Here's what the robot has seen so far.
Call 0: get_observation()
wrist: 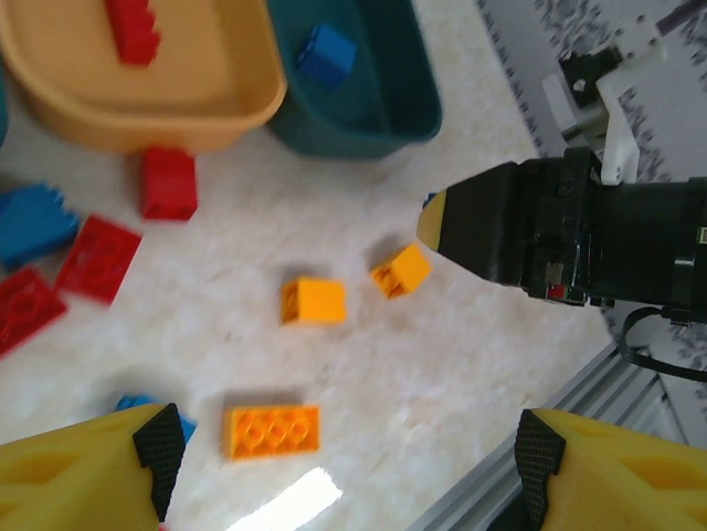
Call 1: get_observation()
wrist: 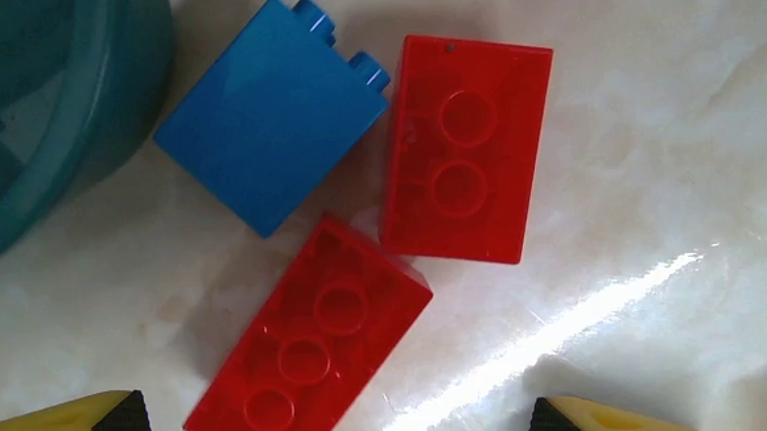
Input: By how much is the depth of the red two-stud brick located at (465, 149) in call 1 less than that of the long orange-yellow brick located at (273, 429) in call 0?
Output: 17.9 centimetres
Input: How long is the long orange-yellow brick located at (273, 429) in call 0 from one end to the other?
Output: Roughly 6.7 centimetres
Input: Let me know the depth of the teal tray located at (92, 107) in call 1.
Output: Roughly 7.3 centimetres
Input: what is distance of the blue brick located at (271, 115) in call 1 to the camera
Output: Roughly 10.5 centimetres
